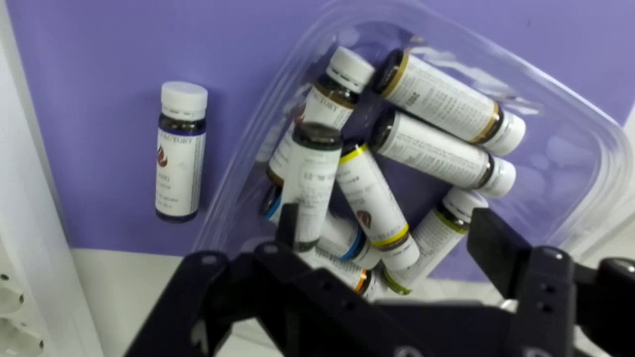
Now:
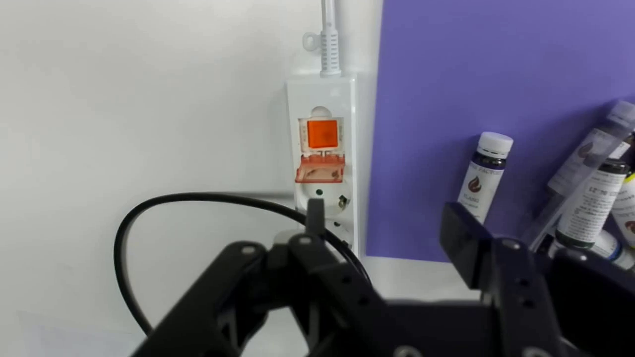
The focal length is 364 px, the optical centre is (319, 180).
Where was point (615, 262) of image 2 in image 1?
[354, 260]
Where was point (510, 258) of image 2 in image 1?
on the gripper
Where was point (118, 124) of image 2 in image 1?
out of view
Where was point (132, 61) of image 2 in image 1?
out of view
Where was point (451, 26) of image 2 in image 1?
out of view
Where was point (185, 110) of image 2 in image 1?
out of view
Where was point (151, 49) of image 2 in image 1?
out of view
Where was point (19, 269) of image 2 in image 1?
out of view
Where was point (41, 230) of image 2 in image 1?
out of view
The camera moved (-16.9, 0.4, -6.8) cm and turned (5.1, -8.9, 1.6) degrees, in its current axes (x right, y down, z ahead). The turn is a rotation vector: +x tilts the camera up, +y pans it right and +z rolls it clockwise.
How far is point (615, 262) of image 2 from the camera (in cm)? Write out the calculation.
In image 1: (354, 260)
Lens distortion: small
Corrected for the turn = (354, 260) rotated by (-5.1, 8.9, -1.6) degrees = (417, 296)
Parallax in x = 417 - 615 = -198 px
Pixels from centre = 417 - 319 = 98 px
Depth = (focal length * move right - pixels from centre * move ahead) / parallax = (364 * (-16.9) - 98 * (-6.8)) / (-198) = (-6151.6 - (-666.4)) / (-198) = -5485.2 / (-198) = 27.7 cm
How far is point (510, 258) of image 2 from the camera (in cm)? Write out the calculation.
In image 1: it moves with the camera, so can't triangulate
Estimated depth ≈ 11.3 cm
